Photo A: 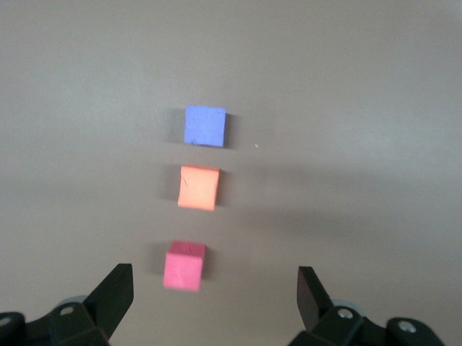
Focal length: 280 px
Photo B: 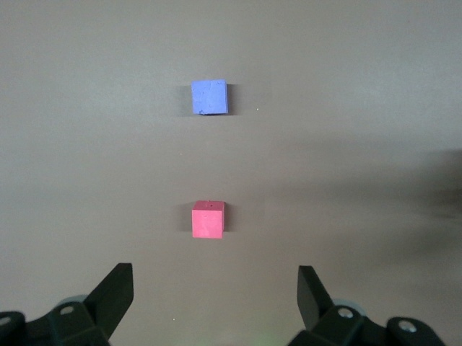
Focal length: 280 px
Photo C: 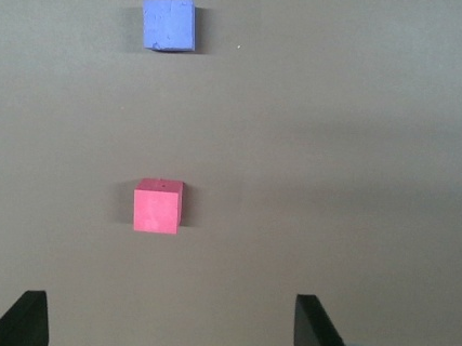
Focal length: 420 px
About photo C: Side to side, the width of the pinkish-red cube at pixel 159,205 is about seven centimetres.
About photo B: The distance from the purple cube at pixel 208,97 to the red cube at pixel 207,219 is twenty-three centimetres.
